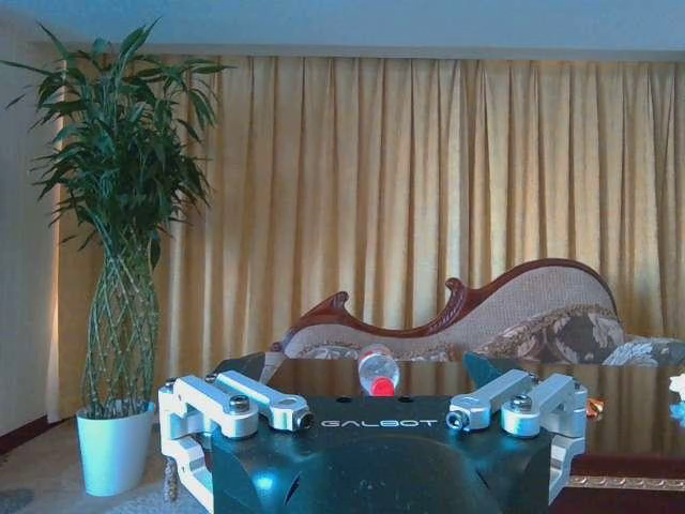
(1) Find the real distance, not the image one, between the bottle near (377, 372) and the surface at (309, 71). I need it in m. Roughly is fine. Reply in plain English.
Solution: The distance of the bottle near (377, 372) from the surface at (309, 71) is about 2.4 m.
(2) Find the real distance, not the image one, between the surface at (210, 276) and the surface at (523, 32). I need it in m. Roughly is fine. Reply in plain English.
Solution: The distance of the surface at (210, 276) from the surface at (523, 32) is about 2.3 m.
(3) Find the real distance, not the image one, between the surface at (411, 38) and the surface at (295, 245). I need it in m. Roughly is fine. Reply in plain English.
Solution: The distance of the surface at (411, 38) from the surface at (295, 245) is about 1.4 m.
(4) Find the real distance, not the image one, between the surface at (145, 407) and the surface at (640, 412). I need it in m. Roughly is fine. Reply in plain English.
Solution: The distance of the surface at (145, 407) from the surface at (640, 412) is about 2.0 m.
